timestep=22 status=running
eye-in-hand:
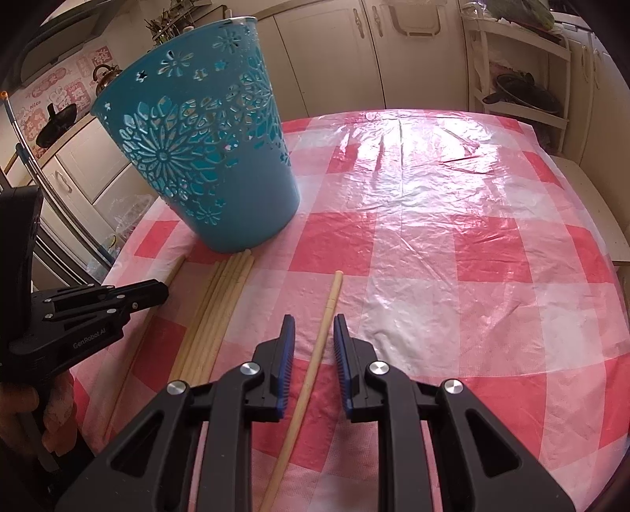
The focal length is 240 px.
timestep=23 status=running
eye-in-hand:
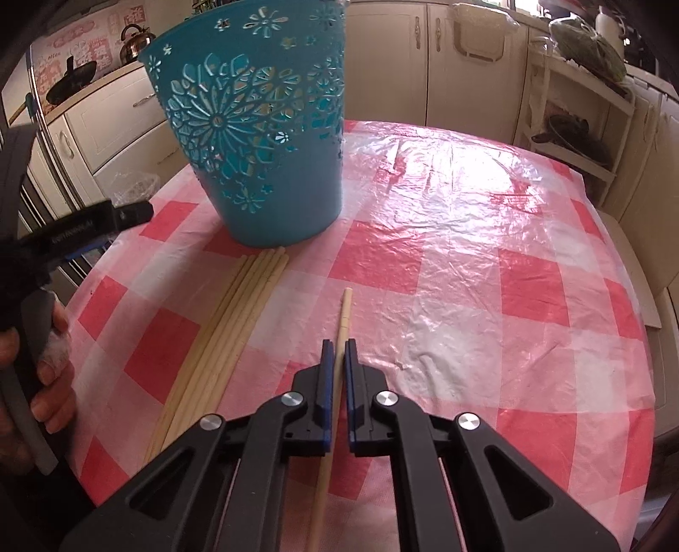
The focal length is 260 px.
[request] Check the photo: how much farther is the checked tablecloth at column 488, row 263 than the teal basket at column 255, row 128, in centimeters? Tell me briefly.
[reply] 5.0 cm behind.
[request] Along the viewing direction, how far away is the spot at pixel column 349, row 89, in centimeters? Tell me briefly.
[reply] It's about 86.5 cm away.
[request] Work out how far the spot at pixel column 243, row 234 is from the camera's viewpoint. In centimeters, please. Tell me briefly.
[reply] The spot at pixel column 243, row 234 sits about 17.6 cm away.
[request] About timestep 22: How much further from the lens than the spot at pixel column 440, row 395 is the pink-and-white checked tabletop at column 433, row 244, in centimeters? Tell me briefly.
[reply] It's 8.3 cm farther away.
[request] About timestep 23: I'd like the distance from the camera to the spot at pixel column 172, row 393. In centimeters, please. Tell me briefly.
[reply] The spot at pixel column 172, row 393 sits about 11.9 cm away.
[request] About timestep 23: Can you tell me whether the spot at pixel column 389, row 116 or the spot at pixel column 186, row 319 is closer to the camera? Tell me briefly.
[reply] The spot at pixel column 186, row 319 is in front.
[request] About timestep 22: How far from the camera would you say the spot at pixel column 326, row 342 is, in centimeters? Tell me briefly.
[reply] The spot at pixel column 326, row 342 sits about 12.8 cm away.
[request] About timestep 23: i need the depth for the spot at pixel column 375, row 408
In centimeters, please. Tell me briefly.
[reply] Roughly 7.4 cm from the viewpoint.
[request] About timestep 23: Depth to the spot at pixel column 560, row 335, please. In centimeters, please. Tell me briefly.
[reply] Roughly 11.6 cm.
